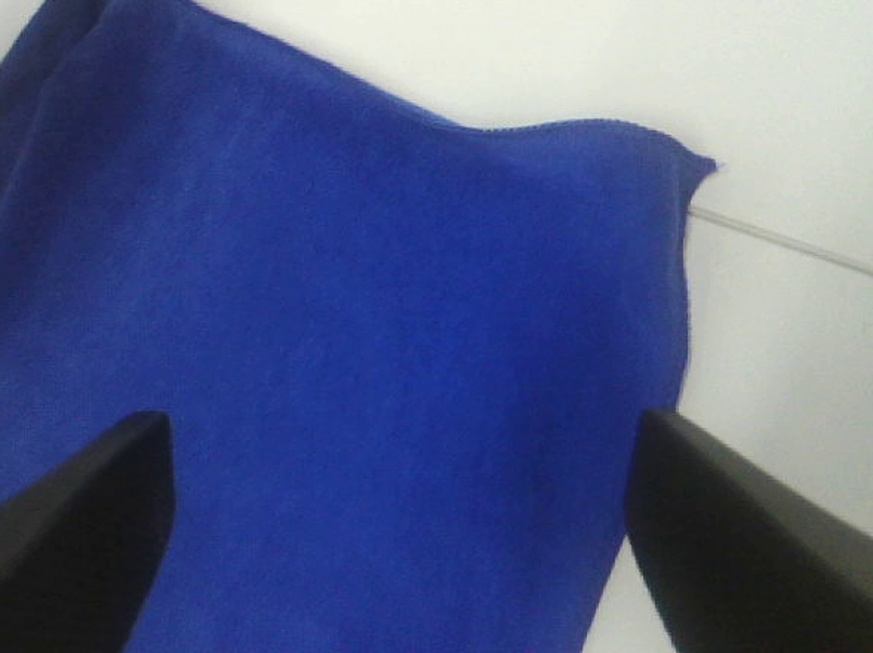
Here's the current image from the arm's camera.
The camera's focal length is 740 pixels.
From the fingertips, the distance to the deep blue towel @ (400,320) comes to 15.3 cm.
